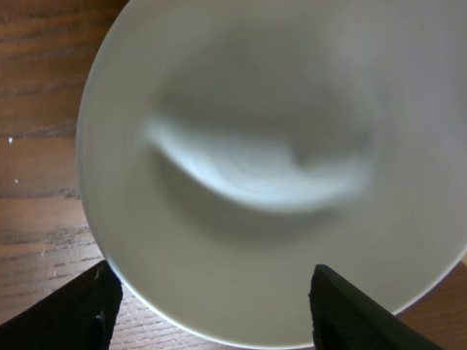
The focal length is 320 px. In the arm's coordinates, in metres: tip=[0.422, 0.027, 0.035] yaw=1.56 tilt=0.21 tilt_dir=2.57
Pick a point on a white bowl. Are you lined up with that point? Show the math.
White bowl: pixel (299, 122)
Going straight down, the gripper lands at: (202, 246)
Gap right in the image ~ 0.040 m
Gap up in the image ~ 0.045 m
Image right, in the arm's axes = (cos(yaw), sin(yaw)) = (cos(1.56), sin(1.56)) = (0.011, 1.000)
Image up, in the arm's axes = (-sin(yaw), cos(yaw)) = (-1.000, 0.011)
Move = gap right * image right + gap up * image up = 0.040 * (0.011, 1.000) + 0.045 * (-1.000, 0.011) = (-0.045, 0.040) m
New position = tip + move = (0.422, 0.027) + (-0.045, 0.040) = (0.377, 0.067) m
Distance to move = sqrt((-0.045)**2 + 0.040**2) = 0.060 m
Lined up (within 0.02 m)? 0.060 >= 0.02, so no
